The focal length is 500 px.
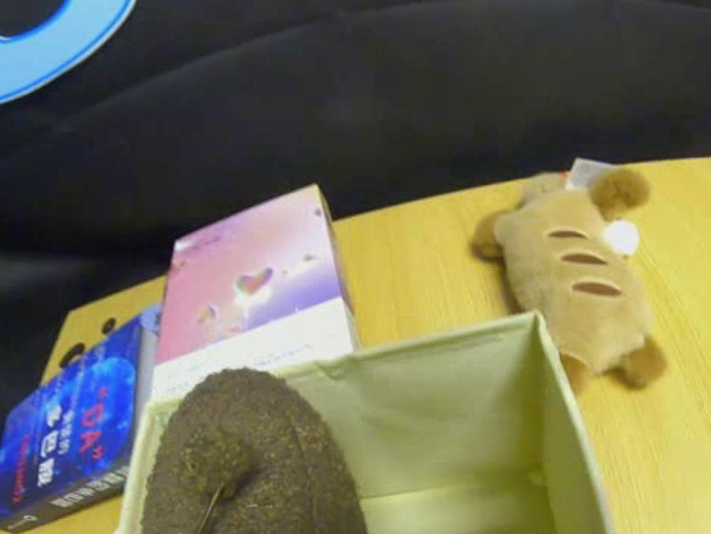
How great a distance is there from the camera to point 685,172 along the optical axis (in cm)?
51.6

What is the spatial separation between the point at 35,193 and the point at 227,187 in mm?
266

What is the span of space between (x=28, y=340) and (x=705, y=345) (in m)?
0.937

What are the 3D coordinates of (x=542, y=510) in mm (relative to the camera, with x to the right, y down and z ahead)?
(121, 167, 263)

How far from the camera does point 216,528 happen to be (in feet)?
0.365

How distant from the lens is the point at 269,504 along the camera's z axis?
11.8 cm

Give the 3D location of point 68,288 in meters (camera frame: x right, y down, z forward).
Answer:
(-0.447, 0.012, 0.702)

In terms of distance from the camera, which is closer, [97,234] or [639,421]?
[639,421]

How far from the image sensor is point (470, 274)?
1.539 feet

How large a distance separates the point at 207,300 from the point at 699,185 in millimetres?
554

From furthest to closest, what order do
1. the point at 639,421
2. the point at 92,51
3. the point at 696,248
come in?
1. the point at 92,51
2. the point at 696,248
3. the point at 639,421

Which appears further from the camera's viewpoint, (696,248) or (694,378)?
(696,248)

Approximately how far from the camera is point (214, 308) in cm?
39.8

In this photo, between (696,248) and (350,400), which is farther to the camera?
(696,248)

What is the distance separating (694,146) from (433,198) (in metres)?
0.429

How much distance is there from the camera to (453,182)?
631mm

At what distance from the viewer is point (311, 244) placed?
41.1 cm

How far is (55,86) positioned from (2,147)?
4.84 inches

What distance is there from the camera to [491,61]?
533mm

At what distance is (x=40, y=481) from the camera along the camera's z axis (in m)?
0.340

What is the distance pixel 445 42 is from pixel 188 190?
0.371 meters

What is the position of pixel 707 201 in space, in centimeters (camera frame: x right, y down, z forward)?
(38.8, -11.7, 46.4)

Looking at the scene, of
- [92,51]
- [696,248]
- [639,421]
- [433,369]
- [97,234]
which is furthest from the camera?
[97,234]
